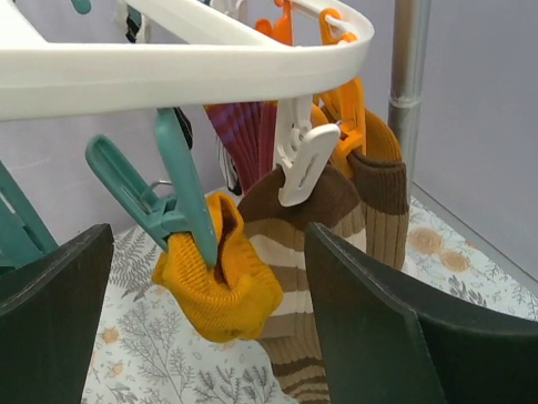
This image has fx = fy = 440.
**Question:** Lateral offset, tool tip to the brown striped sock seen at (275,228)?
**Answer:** right by 0.033 meters

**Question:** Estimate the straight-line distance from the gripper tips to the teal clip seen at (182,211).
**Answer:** approximately 0.017 meters

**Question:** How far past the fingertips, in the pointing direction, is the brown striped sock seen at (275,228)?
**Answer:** approximately 0.039 meters

